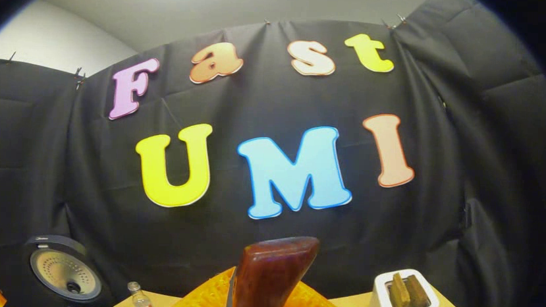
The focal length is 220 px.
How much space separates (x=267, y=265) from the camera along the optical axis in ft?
0.22

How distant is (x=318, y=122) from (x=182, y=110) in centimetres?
50.4

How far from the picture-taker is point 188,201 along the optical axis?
650mm

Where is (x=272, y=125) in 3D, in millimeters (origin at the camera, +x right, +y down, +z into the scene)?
(-1, -110, 720)

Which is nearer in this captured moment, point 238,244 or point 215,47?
point 238,244

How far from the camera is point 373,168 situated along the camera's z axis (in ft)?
2.25

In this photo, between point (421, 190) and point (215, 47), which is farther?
point (215, 47)

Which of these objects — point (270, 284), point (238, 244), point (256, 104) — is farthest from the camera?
point (256, 104)

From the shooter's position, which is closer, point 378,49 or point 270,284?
point 270,284

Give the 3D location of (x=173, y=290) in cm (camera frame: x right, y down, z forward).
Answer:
(-38.7, 60.2, 58.8)

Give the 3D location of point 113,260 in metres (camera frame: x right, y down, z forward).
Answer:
(-0.686, 0.498, 0.595)

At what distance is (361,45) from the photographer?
829 mm

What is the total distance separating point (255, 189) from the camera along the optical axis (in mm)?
669

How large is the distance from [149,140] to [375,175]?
843mm

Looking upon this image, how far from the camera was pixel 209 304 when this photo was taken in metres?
0.07

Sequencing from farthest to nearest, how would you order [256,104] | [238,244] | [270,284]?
[256,104] > [238,244] > [270,284]

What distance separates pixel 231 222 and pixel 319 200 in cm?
30.3

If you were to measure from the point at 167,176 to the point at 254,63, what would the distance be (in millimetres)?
600

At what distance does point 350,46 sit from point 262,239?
3.277 ft

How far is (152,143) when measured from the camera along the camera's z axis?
700 mm

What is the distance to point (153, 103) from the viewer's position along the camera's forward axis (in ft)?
2.48

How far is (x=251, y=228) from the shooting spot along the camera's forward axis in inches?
25.33

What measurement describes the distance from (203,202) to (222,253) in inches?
8.43
